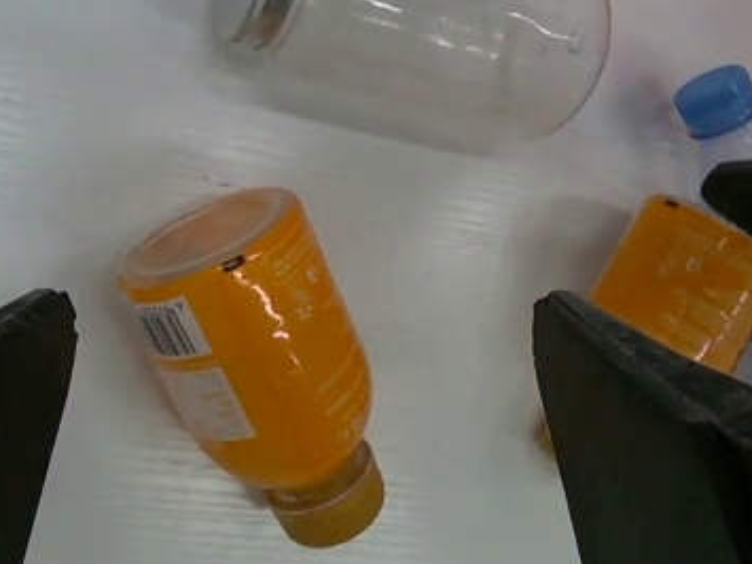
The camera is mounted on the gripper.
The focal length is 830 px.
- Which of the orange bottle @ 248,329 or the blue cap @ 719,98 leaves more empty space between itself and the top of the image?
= the orange bottle
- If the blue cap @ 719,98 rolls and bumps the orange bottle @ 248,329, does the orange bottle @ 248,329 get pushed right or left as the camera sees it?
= left
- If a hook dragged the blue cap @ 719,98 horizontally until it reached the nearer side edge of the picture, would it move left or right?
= right
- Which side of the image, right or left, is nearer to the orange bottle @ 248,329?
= left
